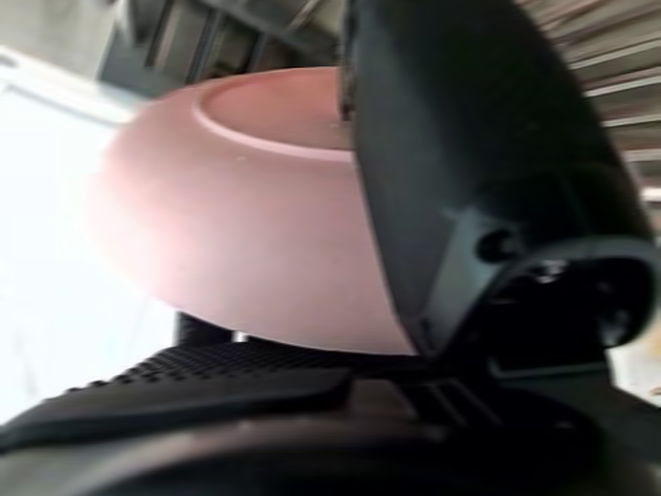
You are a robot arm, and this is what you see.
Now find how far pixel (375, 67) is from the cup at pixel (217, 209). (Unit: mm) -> 42 millimetres
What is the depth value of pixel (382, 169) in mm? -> 64 millimetres
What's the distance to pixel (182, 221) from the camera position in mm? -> 85 millimetres
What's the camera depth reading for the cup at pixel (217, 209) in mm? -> 83 millimetres
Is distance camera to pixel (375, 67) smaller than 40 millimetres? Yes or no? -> no
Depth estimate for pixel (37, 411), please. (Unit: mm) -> 58 millimetres
